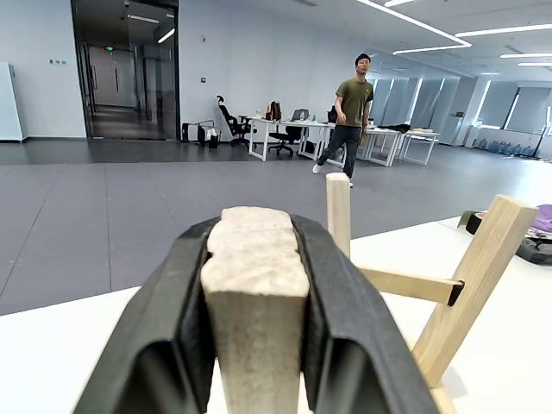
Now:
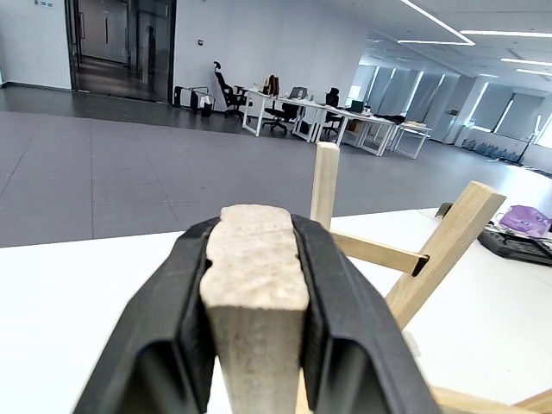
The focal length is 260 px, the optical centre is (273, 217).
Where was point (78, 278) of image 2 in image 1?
[89, 340]
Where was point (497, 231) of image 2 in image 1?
[527, 236]
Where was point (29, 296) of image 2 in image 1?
[40, 366]
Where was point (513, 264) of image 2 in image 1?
[550, 271]
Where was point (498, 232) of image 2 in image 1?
[528, 237]
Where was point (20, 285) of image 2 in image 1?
[31, 354]
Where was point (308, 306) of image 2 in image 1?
on the gripper
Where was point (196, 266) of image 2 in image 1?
on the gripper
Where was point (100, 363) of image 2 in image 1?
on the gripper
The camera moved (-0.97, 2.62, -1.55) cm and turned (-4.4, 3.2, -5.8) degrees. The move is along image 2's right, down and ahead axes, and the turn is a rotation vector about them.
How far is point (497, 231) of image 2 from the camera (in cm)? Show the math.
In image 1: (527, 236)
Lens distortion: small
Corrected for the turn = (527, 236) rotated by (4.4, -3.2, 5.8) degrees = (497, 239)
Shift in y = 239 − 231 = 8 px, too small to triangulate
Depth ≈ 77.8 cm
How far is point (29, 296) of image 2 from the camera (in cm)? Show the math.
In image 1: (40, 366)
Lens distortion: small
Corrected for the turn = (40, 366) rotated by (4.4, -3.2, 5.8) degrees = (9, 323)
Shift in y = 323 − 296 = 27 px
Pixels from centre = 323 − 217 = 106 px
Depth = (focal length × move down − pixels from centre × move ahead) / shift = (260 × 2.62 − 106 × (-1.55)) / 27 = (681.2 − (-164.3)) / 27 = 845.5 / 27 = 31.3 cm
